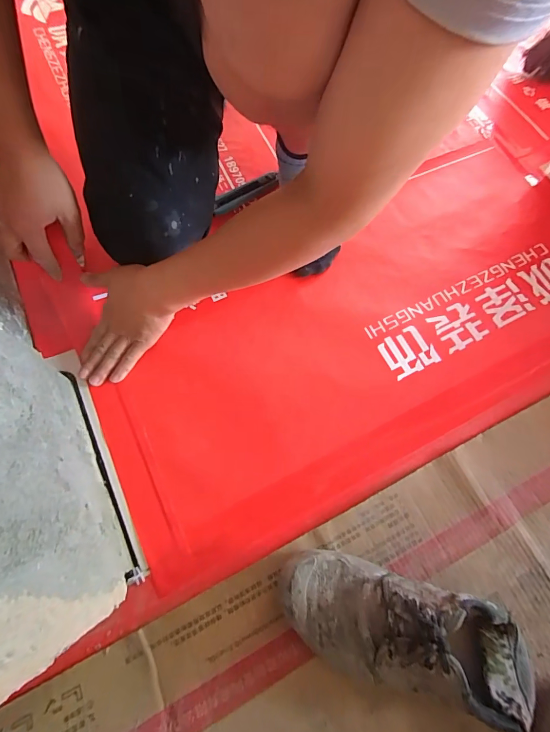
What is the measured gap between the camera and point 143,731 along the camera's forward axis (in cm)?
35.5

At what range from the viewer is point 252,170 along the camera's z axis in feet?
2.12

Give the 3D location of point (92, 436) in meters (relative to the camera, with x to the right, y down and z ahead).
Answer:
(-0.230, 0.089, 0.459)

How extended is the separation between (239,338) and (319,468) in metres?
0.20

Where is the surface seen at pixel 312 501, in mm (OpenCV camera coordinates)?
(45, 161, 438)

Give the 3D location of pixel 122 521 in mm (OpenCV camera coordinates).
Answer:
(-179, 181, 428)

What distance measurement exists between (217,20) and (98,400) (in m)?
0.42

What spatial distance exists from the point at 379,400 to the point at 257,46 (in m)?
0.41

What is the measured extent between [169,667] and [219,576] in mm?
92

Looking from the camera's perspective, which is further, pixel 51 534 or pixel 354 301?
pixel 354 301

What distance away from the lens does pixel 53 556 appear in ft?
0.90

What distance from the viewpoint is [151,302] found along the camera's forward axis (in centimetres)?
41.5

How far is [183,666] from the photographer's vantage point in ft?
1.24

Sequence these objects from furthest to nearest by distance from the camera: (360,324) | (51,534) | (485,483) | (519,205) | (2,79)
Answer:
(519,205), (360,324), (485,483), (2,79), (51,534)

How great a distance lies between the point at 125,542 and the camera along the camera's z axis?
0.42 metres

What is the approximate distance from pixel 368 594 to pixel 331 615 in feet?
0.13

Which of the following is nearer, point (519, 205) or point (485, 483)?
point (485, 483)

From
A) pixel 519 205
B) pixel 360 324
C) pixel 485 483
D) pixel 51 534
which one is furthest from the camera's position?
pixel 519 205

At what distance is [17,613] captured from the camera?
215 mm

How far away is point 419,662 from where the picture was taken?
12.52 inches

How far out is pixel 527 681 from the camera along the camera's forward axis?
0.35m

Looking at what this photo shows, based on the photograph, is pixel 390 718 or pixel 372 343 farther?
pixel 372 343

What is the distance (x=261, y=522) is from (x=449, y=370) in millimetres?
328
